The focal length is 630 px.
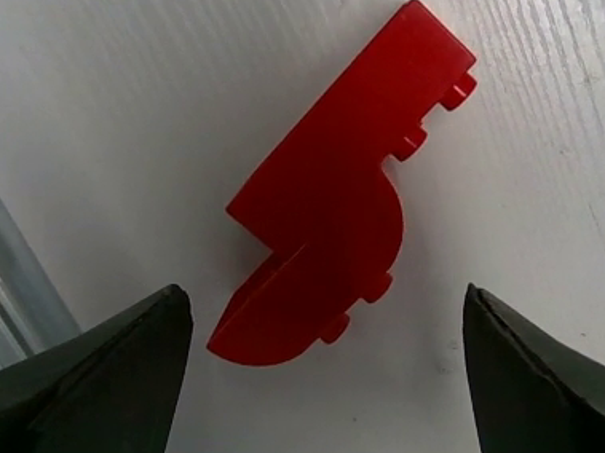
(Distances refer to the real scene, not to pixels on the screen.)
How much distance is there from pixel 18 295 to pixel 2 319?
0.44 inches

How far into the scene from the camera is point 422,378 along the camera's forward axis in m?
0.190

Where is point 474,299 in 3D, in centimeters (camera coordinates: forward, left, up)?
(13.3, -3.8, -1.6)

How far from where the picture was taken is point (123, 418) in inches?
4.27

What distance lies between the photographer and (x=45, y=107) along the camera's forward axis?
0.179m

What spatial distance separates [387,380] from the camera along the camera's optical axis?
192mm

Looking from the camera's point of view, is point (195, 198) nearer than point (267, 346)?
No

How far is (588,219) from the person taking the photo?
0.552ft

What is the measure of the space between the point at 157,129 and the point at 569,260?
122mm

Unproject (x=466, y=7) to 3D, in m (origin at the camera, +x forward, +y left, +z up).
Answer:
(0.156, -0.042, 0.056)

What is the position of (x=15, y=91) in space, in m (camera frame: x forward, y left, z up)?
(0.178, 0.079, 0.037)

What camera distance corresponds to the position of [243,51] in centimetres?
16.7

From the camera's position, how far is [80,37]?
0.171 metres

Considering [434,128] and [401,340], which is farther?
[401,340]

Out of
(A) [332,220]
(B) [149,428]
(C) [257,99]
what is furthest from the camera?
(C) [257,99]

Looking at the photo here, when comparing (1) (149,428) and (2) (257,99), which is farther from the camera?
(2) (257,99)

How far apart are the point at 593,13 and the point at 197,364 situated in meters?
0.151

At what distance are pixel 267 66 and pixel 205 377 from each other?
98 mm

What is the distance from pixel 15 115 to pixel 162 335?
8.9cm

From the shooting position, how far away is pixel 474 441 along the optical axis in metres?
0.195

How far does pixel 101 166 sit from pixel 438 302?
0.342ft

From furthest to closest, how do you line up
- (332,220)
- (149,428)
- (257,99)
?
(257,99) > (332,220) > (149,428)

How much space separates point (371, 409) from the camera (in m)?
0.196
